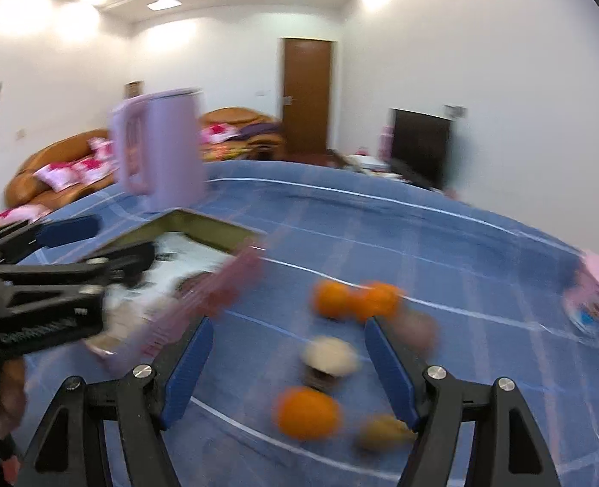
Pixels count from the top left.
Input: Find the depth of pixel (319,365). Use inches. Digits only.
Output: 6.4
Input: Give me the depth of pixel (92,101). Use inches. Digits only.
Output: 92.9
Input: Tell me how far into the scene pixel (359,409) sits, measured from the camera. Use inches. Digits only.
Output: 6.2
Input: What's nearer the camera in this picture, pixel (320,108) or pixel (82,249)?
Output: pixel (82,249)
Input: Along the viewing direction, how far away is pixel (351,218) (inches)? Digits only.
Output: 15.5
